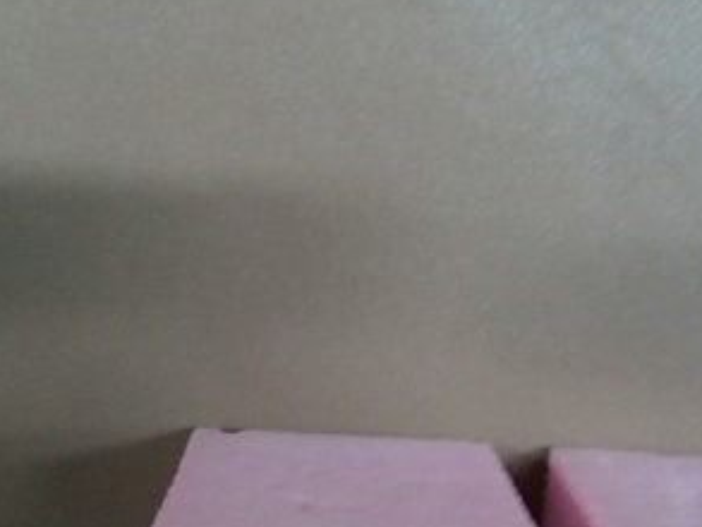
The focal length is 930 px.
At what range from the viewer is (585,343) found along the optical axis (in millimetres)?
193

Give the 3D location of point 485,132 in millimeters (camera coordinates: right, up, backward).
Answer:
(27, 26, -187)

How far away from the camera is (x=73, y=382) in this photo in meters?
0.19

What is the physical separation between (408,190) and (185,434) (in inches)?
2.73

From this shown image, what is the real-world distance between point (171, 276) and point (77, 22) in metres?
0.05

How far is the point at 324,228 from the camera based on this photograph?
0.19 meters

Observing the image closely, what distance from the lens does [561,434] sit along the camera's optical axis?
196 millimetres

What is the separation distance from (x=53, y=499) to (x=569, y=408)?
0.11 meters

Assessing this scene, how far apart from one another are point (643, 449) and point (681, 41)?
8.5 centimetres

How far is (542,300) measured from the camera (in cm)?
19.2

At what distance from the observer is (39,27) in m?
0.18

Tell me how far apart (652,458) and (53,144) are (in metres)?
0.14

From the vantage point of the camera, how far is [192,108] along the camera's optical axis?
0.19 metres

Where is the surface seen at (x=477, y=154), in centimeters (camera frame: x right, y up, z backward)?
(2.6, 2.2, -18.7)

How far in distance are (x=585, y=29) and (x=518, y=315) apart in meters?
0.06

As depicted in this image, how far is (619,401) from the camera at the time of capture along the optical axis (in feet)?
0.64

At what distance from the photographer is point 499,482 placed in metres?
0.17

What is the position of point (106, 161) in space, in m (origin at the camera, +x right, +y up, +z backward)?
(-0.048, 0.020, -0.187)
